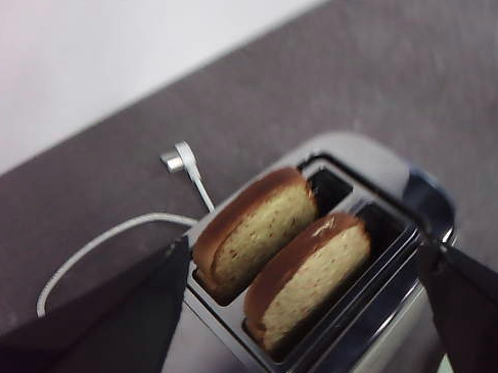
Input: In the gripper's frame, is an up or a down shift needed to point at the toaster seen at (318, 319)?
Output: down
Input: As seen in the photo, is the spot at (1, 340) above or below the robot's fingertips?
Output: below
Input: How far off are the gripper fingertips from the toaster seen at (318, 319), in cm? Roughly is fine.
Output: 19 cm
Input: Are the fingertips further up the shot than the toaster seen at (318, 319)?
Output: yes
